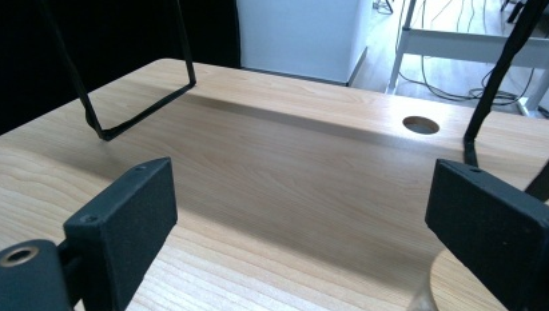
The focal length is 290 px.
What depth would a depth sensor at the camera report for the surface at (326, 44)?
169.9 centimetres.
What depth would a depth sensor at the camera report for the surface at (98, 140)?
38.4 centimetres.
What depth would a depth sensor at the camera report for the surface at (502, 170)?
32.1 centimetres.
What depth would a depth sensor at the camera report for the surface at (323, 72)?
179.6 centimetres.
